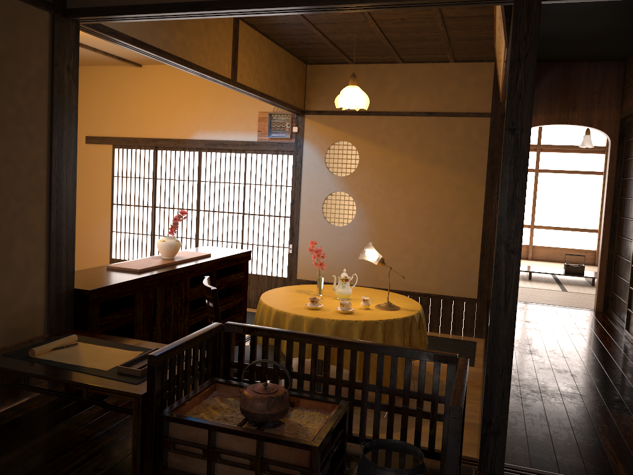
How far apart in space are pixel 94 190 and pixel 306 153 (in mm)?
3145

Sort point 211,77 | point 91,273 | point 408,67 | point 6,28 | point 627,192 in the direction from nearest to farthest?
point 6,28, point 91,273, point 211,77, point 627,192, point 408,67

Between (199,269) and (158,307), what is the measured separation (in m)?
0.54

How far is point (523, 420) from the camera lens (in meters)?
2.91

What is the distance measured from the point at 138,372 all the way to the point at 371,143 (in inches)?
179

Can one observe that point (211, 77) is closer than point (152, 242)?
Yes

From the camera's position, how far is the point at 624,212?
5.41 meters

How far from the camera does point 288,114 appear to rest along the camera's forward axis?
666cm

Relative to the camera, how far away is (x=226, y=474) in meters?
2.03

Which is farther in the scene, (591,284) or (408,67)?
(591,284)

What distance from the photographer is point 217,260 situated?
14.9ft

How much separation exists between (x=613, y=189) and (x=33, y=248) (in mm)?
5339

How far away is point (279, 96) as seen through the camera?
19.1 feet

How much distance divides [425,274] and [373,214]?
0.91 meters

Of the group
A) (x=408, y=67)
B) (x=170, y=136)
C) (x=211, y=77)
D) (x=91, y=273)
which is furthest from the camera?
(x=170, y=136)

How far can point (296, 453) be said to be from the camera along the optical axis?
1.94m

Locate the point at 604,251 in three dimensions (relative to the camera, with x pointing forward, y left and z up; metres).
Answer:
(5.69, -2.99, -0.31)

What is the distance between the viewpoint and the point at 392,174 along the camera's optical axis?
6.32m

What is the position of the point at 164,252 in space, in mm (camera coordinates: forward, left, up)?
(4214, 1167, -234)

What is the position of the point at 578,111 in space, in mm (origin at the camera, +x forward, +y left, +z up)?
(5695, -2727, 1149)

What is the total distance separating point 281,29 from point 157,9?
2.54 m

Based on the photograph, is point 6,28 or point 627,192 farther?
point 627,192

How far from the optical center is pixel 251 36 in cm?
508
